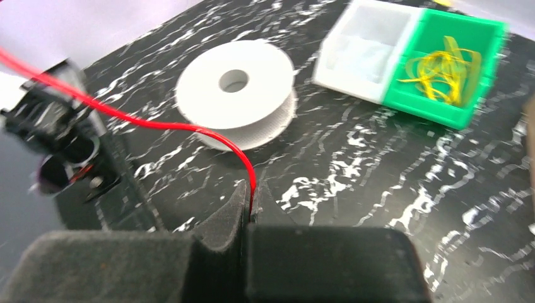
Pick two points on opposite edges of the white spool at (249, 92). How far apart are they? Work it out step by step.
Real size ≈ 20.8 cm
Endpoints: (191, 62), (293, 116)
Size in the image = √((293 - 191)² + (116 - 62)²) = 115 px
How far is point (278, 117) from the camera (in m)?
0.484
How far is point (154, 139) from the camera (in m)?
0.505
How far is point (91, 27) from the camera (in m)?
0.650
